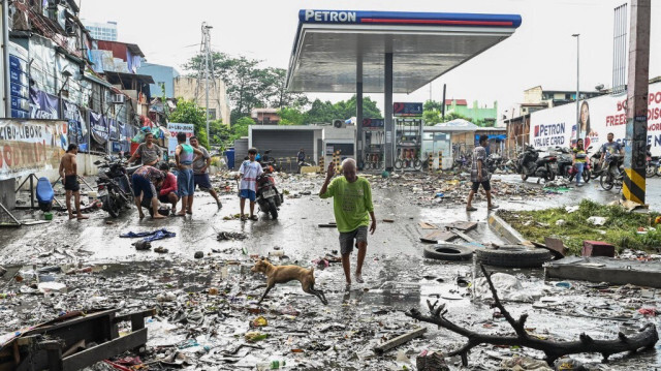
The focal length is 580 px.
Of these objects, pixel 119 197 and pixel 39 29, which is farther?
pixel 39 29

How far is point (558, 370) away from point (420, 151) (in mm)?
26383

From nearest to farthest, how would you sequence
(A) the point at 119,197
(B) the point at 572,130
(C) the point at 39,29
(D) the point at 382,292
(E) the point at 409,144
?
(D) the point at 382,292 < (A) the point at 119,197 < (C) the point at 39,29 < (E) the point at 409,144 < (B) the point at 572,130

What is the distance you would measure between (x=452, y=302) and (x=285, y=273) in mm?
1813

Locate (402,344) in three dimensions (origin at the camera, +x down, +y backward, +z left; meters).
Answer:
(1.28, -4.64, -0.58)

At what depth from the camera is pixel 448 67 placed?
33406 millimetres

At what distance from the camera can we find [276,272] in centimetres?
618

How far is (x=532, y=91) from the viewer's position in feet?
230

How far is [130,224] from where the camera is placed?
1141 centimetres

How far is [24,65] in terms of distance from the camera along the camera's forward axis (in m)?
19.7

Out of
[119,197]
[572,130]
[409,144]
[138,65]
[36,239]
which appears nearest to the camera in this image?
[36,239]

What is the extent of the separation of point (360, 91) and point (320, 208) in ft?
80.8

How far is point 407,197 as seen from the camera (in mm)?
17203

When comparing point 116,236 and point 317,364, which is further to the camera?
point 116,236

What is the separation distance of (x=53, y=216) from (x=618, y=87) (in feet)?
54.6

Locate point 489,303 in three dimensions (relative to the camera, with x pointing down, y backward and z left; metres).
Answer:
(1.23, -6.03, -1.65)

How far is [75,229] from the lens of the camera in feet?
35.3

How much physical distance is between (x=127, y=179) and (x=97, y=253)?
173 inches

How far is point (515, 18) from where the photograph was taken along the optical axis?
939 inches

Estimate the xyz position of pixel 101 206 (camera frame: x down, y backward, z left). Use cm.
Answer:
(48, -1350, 535)

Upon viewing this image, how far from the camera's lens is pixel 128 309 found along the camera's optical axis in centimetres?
581

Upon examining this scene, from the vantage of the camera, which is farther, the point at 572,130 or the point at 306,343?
the point at 572,130

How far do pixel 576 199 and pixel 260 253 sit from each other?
10239 mm
